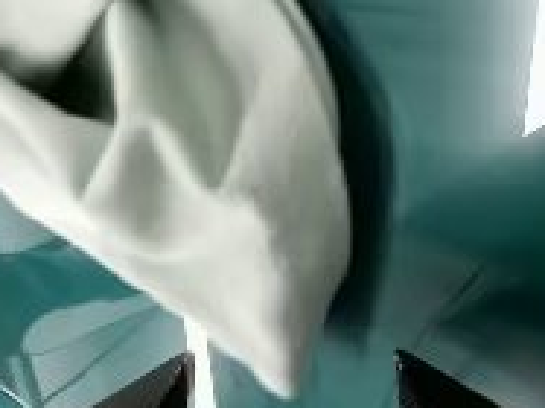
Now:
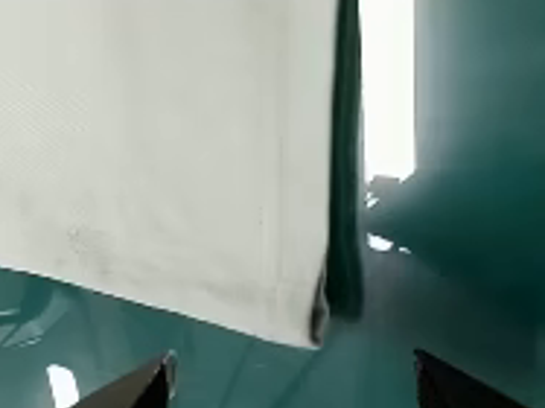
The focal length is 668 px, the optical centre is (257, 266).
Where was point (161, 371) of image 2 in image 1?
on the gripper
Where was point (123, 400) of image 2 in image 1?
on the gripper
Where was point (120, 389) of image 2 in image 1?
on the gripper
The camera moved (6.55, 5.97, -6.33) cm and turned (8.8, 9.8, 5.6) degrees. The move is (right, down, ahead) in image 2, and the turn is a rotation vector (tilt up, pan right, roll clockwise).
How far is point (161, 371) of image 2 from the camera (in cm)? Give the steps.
Same point in image 1: it moves with the camera, so can't triangulate
Depth: about 15.7 cm
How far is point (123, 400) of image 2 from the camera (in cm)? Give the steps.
Same point in image 1: it moves with the camera, so can't triangulate
Depth: about 13.8 cm
